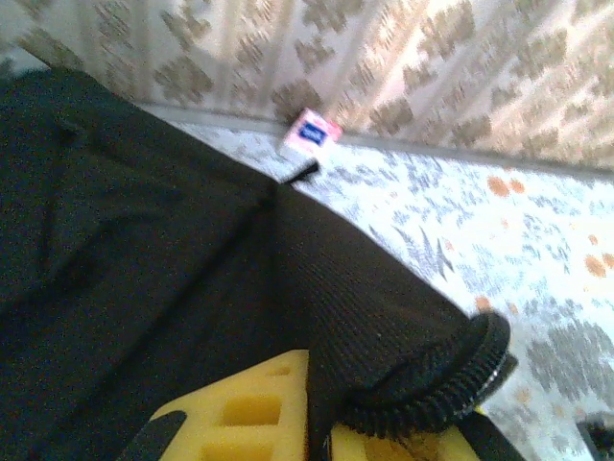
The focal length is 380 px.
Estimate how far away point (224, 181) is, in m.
0.32
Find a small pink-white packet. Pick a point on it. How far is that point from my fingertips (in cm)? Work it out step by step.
Where the fingertips would meet: at (317, 368), depth ≈ 9.4 cm
Small pink-white packet: at (312, 134), depth ≈ 46.3 cm
Forward = object depth - fingertip depth = 46.3 - 9.4 = 36.9 cm
Right of the fingertips ≈ 0.1 cm
Down from the fingertips ≈ -15.3 cm
Total distance = sqrt(forward^2 + right^2 + down^2) = sqrt(36.9^2 + 0.1^2 + (-15.3)^2) = 39.9 cm
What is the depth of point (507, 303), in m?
0.46
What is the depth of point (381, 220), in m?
0.47
